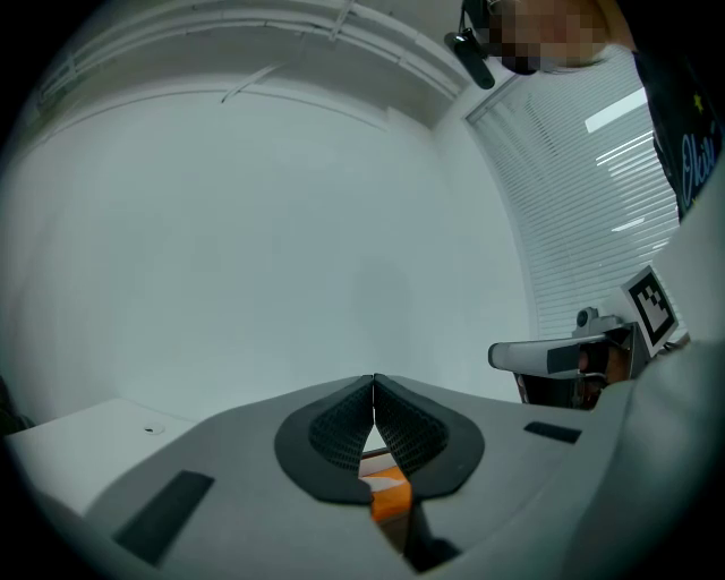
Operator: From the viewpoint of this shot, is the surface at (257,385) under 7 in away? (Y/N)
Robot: N
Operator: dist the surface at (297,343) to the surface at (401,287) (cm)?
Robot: 35.9 cm
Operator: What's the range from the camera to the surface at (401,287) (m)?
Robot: 0.556 m
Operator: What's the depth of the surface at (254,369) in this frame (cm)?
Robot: 34.4 cm
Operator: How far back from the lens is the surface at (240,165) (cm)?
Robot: 36.4 cm
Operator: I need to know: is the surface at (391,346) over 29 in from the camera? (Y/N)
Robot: N
